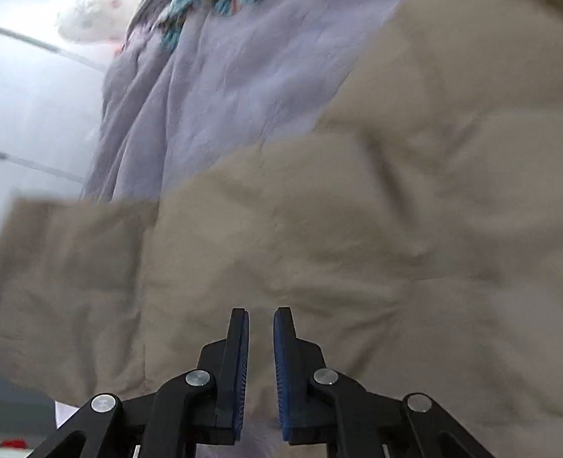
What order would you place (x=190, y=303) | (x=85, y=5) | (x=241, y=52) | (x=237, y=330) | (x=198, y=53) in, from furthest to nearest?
(x=85, y=5) → (x=198, y=53) → (x=241, y=52) → (x=190, y=303) → (x=237, y=330)

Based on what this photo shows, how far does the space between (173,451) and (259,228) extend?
0.405 feet

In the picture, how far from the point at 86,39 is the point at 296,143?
1.790 m

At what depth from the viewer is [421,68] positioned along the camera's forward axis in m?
0.122

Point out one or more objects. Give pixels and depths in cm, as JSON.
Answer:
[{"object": "beige puffer jacket", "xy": [441, 225], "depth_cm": 11.5}]

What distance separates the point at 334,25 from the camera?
0.206 m

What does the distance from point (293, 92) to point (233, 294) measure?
6.01 inches

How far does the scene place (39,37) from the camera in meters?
1.081

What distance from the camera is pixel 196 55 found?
0.363 metres

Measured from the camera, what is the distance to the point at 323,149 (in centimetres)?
15.2

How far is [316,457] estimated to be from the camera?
115 millimetres

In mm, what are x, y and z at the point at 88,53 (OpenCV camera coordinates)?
(-1104, -1053, 1306)

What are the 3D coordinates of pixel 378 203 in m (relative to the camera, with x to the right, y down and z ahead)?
(0.042, -0.011, 0.128)

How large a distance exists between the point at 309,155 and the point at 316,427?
12.7 cm

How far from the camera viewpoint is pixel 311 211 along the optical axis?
0.147 m

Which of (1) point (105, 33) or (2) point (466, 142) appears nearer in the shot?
(2) point (466, 142)

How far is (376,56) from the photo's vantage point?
0.447 feet

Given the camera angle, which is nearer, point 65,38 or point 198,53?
point 198,53
